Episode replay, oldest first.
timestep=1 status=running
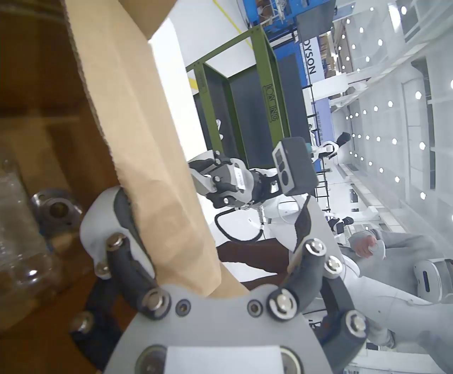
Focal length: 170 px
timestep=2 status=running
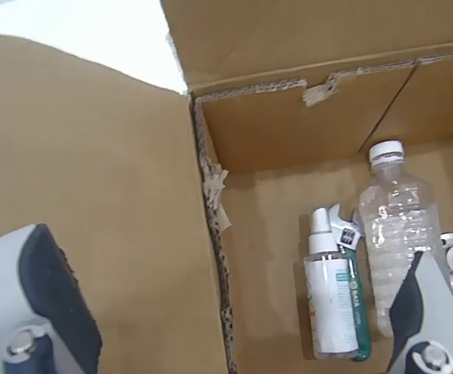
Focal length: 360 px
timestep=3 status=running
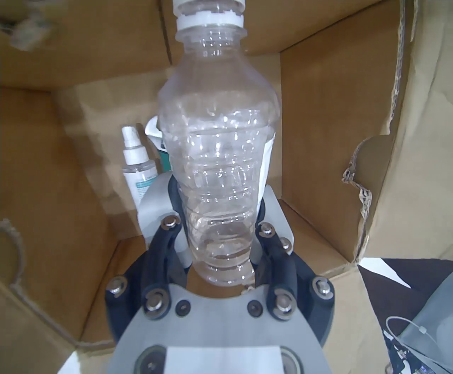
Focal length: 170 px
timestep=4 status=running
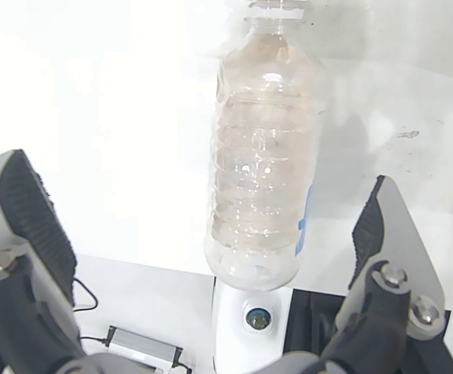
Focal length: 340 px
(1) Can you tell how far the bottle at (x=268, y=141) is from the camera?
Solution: 17.8 centimetres.
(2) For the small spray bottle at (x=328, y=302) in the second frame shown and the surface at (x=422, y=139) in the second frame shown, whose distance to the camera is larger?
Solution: The surface at (x=422, y=139) in the second frame shown.
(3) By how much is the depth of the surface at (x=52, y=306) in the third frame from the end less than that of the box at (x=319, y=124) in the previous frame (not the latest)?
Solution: 10.9 centimetres.
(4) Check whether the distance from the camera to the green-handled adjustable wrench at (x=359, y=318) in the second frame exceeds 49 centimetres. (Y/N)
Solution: N.
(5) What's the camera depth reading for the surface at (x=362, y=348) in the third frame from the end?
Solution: 29.8 centimetres.
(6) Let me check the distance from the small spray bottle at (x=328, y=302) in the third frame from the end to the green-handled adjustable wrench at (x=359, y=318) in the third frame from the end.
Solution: 3.4 centimetres.
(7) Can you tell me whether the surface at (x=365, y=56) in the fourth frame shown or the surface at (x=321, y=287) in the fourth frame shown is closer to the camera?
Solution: The surface at (x=365, y=56) in the fourth frame shown.
